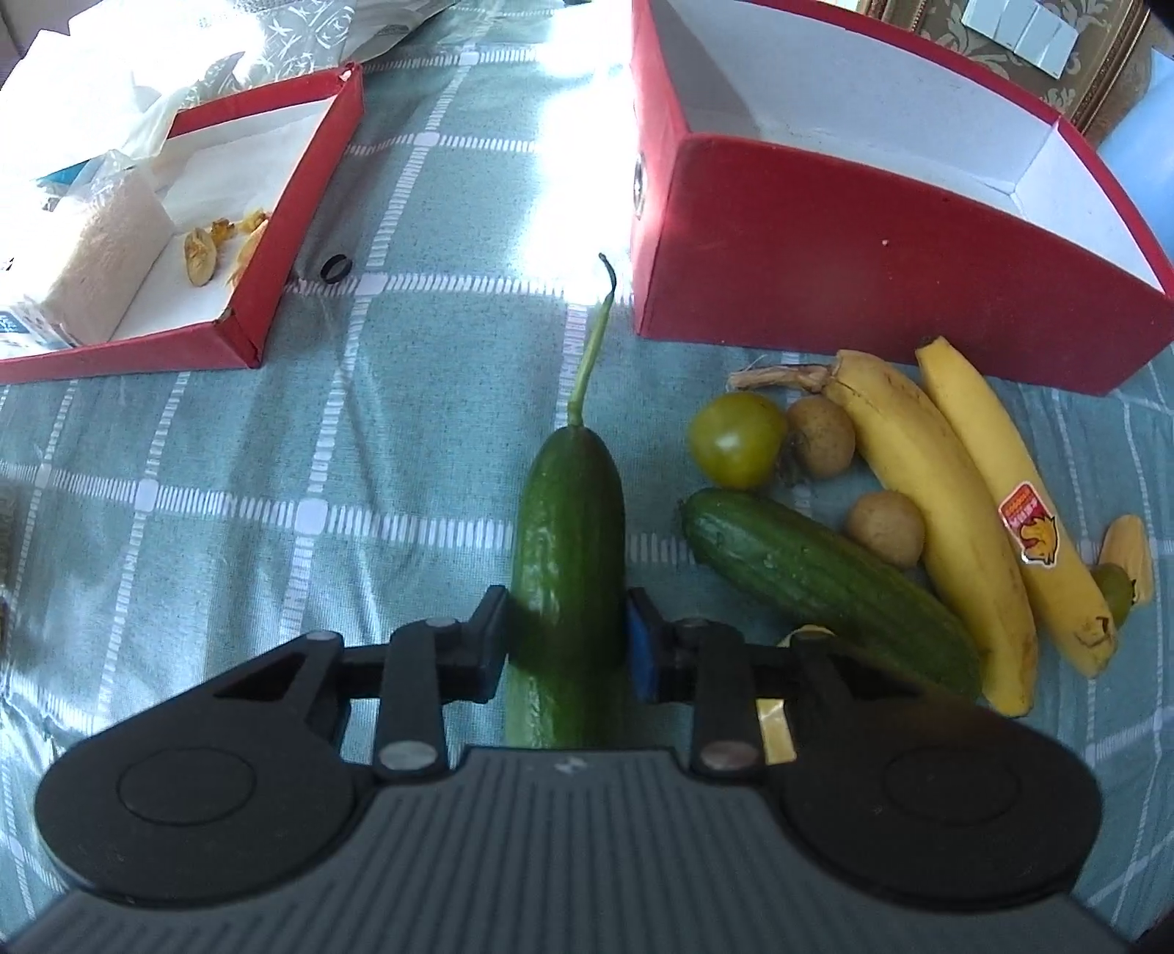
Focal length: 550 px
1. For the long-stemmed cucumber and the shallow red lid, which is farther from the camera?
The shallow red lid.
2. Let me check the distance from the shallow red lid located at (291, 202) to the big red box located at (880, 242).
Roughly 23.7 cm.
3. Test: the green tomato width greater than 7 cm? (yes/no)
No.
